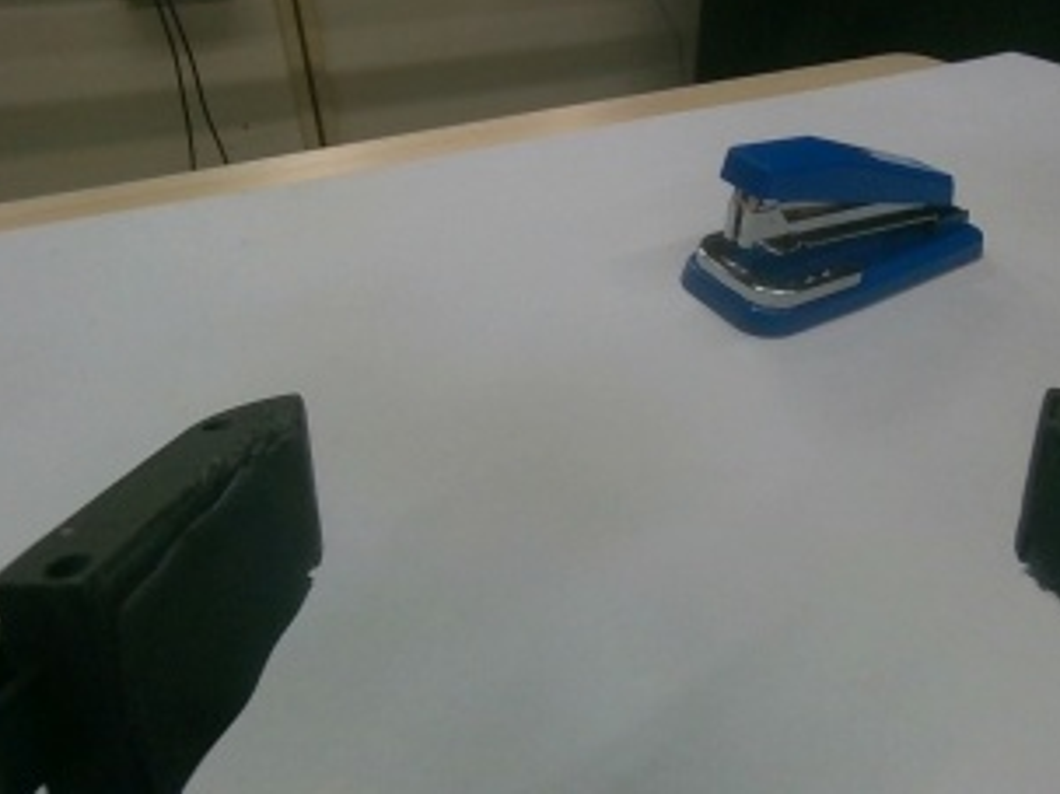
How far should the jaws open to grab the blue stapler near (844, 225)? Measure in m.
0.067 metres
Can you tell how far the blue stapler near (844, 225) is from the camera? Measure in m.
0.298 metres
